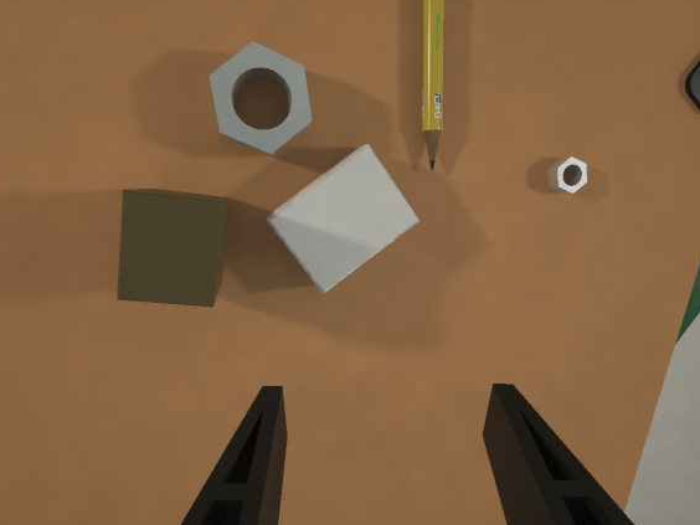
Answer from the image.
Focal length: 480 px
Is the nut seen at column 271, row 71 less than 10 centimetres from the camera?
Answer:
no
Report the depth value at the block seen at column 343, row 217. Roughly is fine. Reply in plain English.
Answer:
21 centimetres from the camera.
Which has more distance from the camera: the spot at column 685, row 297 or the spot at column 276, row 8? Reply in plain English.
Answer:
The spot at column 685, row 297 is the farther one.
